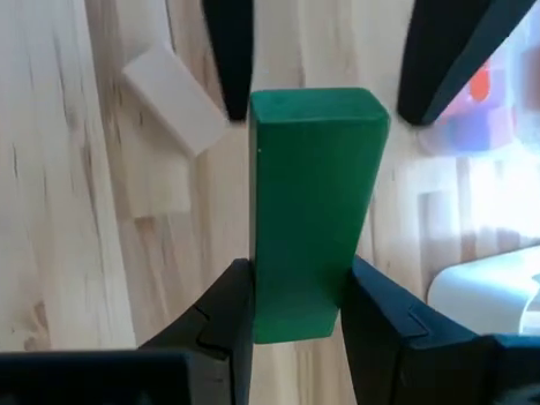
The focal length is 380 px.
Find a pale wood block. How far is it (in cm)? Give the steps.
Location: (166, 87)
Opposite edges: (141, 55), (213, 143)
Apparent size = √((213 − 141)² + (143 − 55)²) = 114 px
True size ≈ 6.4 cm
Depth = focal length × true size / apparent size = 380 × 6.4 / 114 = 21.3 cm
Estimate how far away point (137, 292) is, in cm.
22.4
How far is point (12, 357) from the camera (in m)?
0.036
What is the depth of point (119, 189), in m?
0.217
